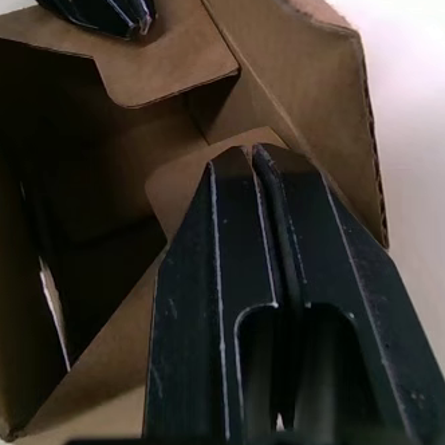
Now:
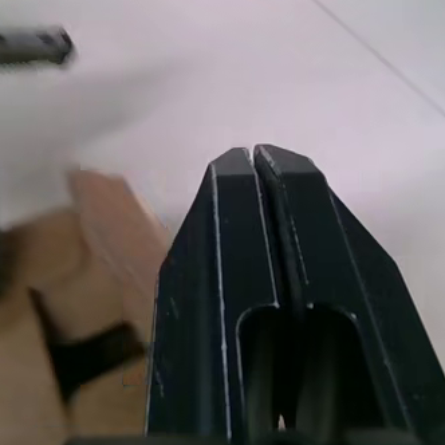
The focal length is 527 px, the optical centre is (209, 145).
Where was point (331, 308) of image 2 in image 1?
on the gripper
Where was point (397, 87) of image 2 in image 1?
out of view
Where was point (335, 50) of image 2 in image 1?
out of view
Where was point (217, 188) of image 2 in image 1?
on the gripper
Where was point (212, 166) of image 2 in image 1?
on the gripper
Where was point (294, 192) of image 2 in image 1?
on the gripper
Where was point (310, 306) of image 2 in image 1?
on the gripper
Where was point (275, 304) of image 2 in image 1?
on the gripper
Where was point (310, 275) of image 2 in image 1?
on the gripper
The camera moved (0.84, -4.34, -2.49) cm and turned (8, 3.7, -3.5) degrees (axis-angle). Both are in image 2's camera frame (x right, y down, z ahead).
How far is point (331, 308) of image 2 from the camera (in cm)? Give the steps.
In image 1: it moves with the camera, so can't triangulate
Estimated depth: about 6.0 cm
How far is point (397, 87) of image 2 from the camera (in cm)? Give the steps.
In image 1: out of view, so can't triangulate
Estimated depth: about 30.2 cm
